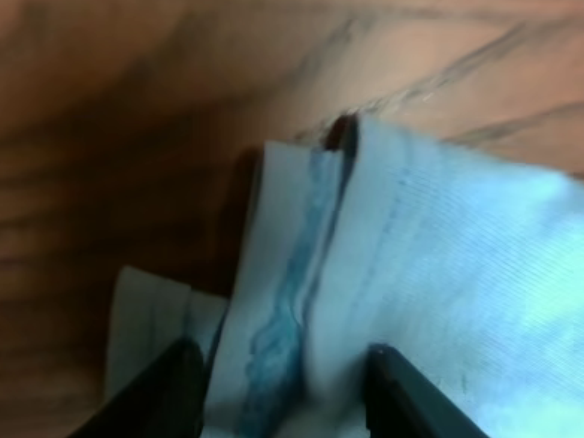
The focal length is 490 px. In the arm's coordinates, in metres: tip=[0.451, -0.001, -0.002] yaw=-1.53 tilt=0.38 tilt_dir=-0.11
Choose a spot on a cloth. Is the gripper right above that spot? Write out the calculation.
Cloth: pixel (571, 307)
Going straight down, the gripper lands at: (283, 365)
Error right in the image ≈ 0.059 m
Error up in the image ≈ 0.012 m
Image right, in the arm's axes = (cos(yaw), sin(yaw)) = (cos(-1.53), sin(-1.53)) = (0.041, -0.999)
Image up, in the arm's axes = (-sin(yaw), cos(yaw)) = (0.999, 0.041)
Move = error right * image right + error up * image up = 0.059 * (0.041, -0.999) + 0.012 * (0.999, 0.041) = (0.014, -0.058) m
Target = tip + move = (0.451, -0.001) + (0.014, -0.058) = (0.465, -0.059) m
Distance to move = sqrt(0.014^2 + (-0.058)^2) = 0.060 m
Lined up (within 0.02 m)? 0.060 >= 0.02, so no
